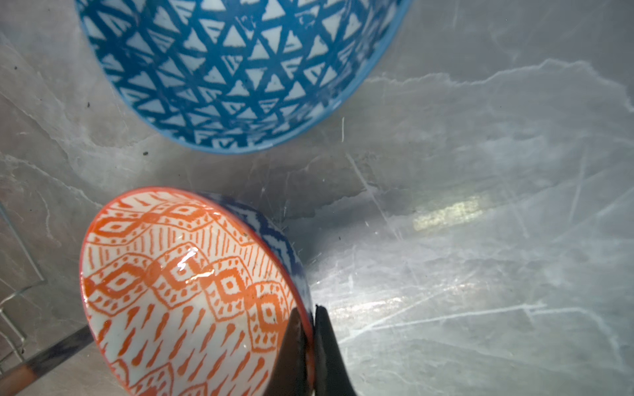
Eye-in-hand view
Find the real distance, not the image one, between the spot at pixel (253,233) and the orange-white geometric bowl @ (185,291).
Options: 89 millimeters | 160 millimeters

89 millimeters

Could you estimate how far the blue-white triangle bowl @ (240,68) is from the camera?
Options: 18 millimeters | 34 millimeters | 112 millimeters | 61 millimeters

112 millimeters

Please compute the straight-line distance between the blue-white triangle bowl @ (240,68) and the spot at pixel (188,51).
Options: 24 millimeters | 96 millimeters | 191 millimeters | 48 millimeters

24 millimeters

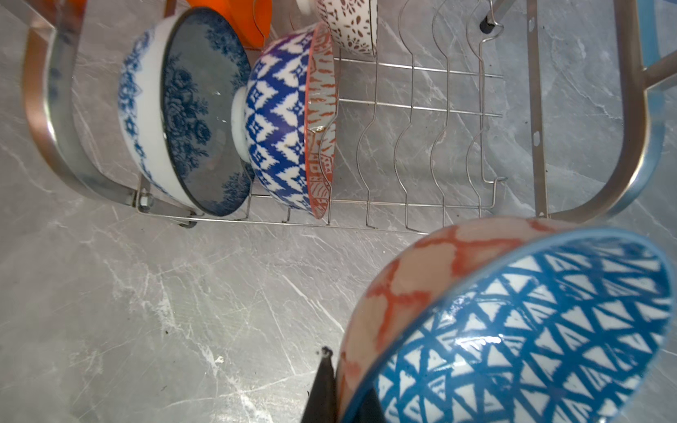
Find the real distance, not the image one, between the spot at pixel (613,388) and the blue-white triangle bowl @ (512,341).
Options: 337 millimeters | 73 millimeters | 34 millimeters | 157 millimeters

34 millimeters

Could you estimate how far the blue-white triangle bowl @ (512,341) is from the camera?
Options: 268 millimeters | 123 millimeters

123 millimeters

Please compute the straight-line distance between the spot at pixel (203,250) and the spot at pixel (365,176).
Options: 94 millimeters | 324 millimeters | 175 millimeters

175 millimeters

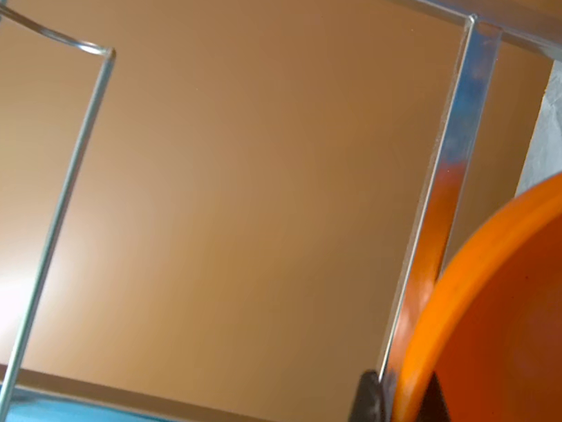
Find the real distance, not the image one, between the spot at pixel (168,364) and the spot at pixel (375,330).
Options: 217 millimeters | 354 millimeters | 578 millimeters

217 millimeters

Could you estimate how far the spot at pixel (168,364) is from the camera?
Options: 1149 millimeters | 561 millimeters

561 millimeters

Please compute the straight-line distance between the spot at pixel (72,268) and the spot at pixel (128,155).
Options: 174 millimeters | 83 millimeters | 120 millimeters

120 millimeters

